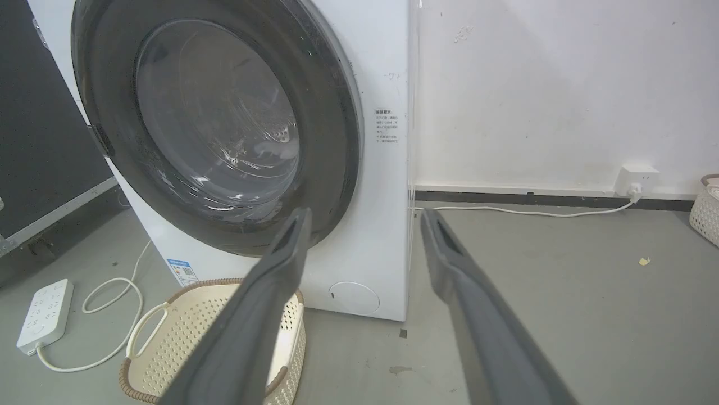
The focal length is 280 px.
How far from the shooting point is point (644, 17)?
0.633 meters

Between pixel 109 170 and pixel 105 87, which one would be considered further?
pixel 109 170

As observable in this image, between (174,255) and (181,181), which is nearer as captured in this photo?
(181,181)

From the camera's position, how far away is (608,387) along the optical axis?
48.5cm

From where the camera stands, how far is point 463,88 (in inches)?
32.02

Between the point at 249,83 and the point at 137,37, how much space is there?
16.9 centimetres

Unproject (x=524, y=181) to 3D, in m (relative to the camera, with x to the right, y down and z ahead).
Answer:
(0.568, -0.066, 0.925)

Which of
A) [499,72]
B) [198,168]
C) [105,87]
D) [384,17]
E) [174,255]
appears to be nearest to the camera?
[384,17]

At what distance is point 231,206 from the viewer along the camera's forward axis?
0.514m

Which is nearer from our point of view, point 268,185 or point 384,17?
point 384,17

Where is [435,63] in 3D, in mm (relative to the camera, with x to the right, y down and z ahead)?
(225, -398, 795)

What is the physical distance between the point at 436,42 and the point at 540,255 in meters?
0.673

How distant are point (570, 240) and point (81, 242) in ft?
5.787

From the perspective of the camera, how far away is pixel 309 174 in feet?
1.308

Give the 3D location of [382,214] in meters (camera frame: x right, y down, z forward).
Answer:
(0.042, 0.022, 0.462)

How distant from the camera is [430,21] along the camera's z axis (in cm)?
74.2

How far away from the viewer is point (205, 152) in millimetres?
548

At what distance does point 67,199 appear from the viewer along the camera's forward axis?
969 mm

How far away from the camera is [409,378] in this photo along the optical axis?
54.4 cm

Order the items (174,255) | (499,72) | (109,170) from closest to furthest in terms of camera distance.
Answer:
(174,255)
(499,72)
(109,170)

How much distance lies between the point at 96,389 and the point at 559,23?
1398mm

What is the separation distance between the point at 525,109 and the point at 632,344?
635 millimetres

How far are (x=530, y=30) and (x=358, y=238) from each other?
2.346 feet
